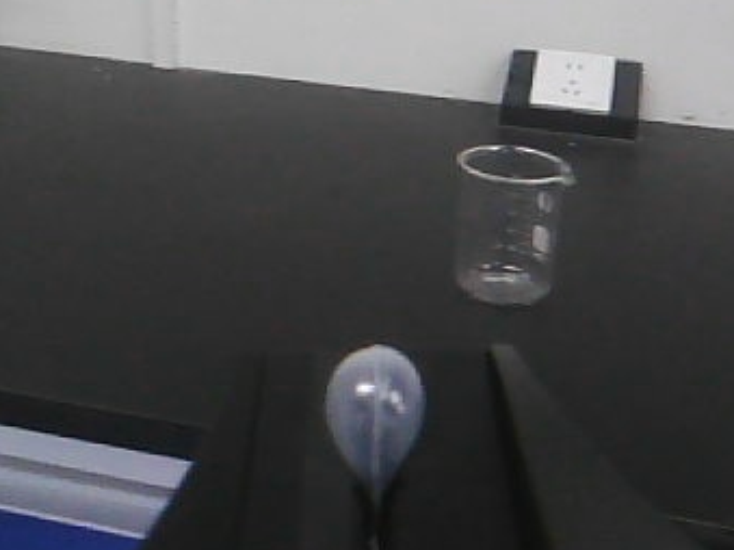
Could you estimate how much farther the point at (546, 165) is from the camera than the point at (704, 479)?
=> 15.8 centimeters
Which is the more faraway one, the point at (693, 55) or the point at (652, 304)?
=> the point at (693, 55)
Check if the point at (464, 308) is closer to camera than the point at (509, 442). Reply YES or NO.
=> NO
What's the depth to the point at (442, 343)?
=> 71.4 centimeters
